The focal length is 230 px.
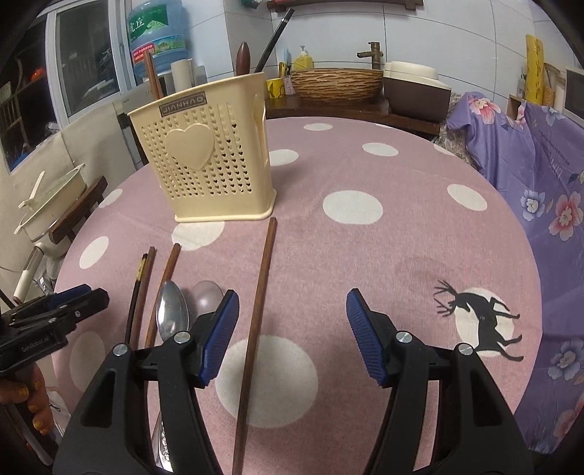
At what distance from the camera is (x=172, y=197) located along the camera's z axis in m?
0.245

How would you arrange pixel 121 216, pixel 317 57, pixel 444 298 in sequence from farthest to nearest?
pixel 317 57 > pixel 121 216 > pixel 444 298

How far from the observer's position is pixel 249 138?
190mm

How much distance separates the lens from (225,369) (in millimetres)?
134

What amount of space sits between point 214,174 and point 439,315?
25.0 centimetres

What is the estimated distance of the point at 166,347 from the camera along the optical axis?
6.3 centimetres

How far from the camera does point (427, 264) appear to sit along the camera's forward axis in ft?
0.600

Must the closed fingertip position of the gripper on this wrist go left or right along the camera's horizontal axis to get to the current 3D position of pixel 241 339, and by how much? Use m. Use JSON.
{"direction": "left", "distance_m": 0.040}

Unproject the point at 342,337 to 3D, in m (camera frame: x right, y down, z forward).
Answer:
(0.036, 0.073, 0.147)

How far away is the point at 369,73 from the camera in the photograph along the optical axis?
1.978 feet

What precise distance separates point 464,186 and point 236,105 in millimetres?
341

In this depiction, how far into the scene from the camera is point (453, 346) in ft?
0.399

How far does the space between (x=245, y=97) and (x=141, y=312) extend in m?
0.218

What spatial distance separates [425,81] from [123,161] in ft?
4.187

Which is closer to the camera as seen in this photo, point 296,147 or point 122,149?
point 296,147

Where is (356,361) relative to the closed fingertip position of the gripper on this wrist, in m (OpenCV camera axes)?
(0.042, 0.049, 0.003)

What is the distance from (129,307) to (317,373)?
189 millimetres

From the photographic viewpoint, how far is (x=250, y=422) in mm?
105

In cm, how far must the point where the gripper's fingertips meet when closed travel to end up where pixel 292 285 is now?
5.6

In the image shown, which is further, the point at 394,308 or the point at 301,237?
the point at 301,237

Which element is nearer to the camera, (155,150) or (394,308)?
(394,308)

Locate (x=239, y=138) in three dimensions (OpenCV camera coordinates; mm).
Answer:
(-48, -89, 188)

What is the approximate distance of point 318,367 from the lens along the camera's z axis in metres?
0.133

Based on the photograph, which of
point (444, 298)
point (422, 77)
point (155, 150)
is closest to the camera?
point (444, 298)

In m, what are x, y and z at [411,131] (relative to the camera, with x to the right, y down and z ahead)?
(0.392, -0.345, 0.608)

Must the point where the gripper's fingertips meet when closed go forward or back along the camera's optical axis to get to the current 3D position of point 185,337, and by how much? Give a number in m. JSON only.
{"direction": "back", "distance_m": 0.059}

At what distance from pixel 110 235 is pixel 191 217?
16.4 cm
